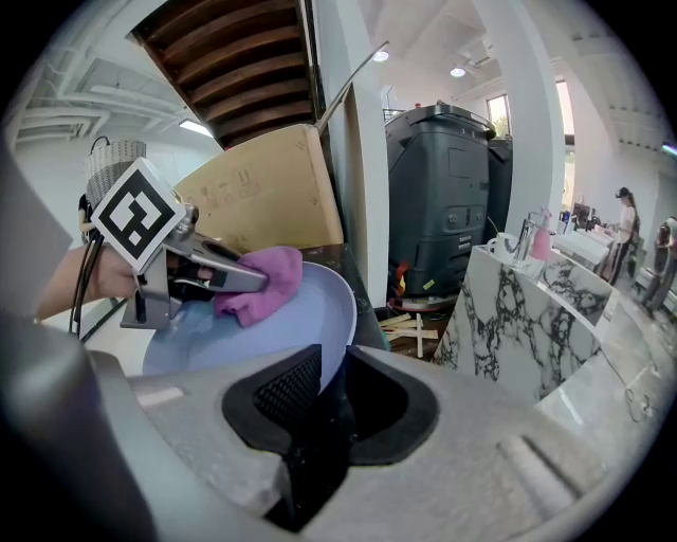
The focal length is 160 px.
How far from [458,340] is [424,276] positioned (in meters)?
0.344

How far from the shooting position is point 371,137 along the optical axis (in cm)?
45.7

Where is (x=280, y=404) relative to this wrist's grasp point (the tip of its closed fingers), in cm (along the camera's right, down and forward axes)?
(-2.1, 1.6, -4.1)

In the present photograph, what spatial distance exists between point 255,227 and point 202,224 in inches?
6.51

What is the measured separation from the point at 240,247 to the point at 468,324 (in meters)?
0.811

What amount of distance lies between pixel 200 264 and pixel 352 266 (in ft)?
0.789

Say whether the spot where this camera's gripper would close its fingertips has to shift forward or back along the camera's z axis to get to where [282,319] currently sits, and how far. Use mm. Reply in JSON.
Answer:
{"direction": "forward", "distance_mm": 76}

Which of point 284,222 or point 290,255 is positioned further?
point 284,222

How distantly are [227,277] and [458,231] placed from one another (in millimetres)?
893

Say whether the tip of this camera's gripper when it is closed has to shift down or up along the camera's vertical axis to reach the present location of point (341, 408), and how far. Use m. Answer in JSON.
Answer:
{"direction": "down", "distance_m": 0.068}

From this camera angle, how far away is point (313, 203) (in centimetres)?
35.8

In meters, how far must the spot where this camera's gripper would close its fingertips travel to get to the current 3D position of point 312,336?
0.056

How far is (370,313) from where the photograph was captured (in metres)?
0.188

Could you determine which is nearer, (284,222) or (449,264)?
(284,222)

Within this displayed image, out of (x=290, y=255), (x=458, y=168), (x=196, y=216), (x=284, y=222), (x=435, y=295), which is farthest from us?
(x=435, y=295)

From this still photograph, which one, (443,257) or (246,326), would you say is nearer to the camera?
(246,326)

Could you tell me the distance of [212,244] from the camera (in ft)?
0.577

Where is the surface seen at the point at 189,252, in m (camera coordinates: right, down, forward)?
(-0.138, -0.016, 0.121)

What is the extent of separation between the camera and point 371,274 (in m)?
0.722

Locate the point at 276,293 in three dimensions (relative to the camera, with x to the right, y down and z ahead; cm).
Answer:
(-7.9, 3.2, 20.8)

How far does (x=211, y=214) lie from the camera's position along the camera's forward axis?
1.140ft

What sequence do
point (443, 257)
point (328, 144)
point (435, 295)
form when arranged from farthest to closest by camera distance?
point (328, 144)
point (435, 295)
point (443, 257)

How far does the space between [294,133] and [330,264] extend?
0.916ft

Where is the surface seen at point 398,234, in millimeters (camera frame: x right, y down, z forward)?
(324, -182, 784)

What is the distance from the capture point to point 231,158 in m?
0.273

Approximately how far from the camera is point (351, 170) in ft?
2.312

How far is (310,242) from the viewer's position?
42.1 centimetres
